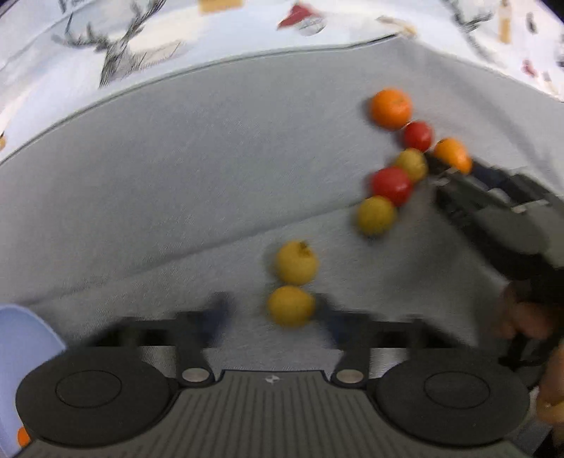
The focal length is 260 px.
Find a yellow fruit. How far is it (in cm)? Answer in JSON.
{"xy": [291, 305], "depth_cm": 14.0}
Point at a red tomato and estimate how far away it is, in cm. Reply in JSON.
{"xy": [391, 185], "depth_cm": 16.4}
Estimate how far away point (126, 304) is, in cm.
15.2
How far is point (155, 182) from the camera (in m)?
0.181
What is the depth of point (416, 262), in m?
0.164
